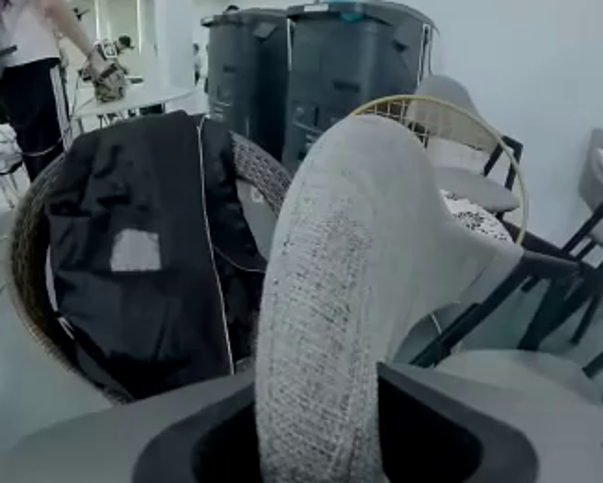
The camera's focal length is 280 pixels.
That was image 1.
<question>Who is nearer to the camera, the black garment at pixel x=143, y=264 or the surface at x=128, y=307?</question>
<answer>surface at x=128, y=307</answer>
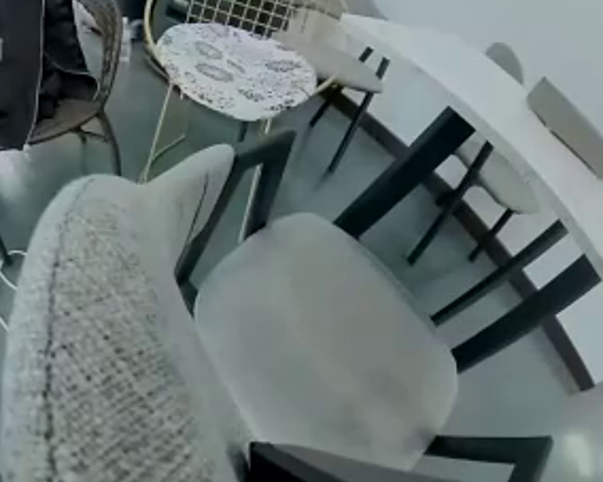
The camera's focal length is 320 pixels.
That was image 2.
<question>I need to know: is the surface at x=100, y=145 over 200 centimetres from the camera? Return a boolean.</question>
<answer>False</answer>
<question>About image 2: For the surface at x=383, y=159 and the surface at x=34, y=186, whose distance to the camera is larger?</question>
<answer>surface at x=383, y=159</answer>
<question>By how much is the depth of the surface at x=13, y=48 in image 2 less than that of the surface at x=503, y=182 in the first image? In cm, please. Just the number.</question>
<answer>62.3</answer>
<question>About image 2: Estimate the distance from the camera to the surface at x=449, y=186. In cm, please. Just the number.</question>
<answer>179.9</answer>
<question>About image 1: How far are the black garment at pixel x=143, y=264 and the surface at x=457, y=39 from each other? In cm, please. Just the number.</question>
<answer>174.9</answer>
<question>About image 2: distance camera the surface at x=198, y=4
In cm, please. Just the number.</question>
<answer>113.2</answer>
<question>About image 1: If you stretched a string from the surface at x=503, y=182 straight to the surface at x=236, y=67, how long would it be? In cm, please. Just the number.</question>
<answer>162.8</answer>
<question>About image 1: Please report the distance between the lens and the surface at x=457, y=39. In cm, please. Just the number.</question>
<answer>117.5</answer>
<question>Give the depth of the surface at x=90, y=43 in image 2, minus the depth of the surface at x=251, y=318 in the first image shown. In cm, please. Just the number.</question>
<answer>106.6</answer>
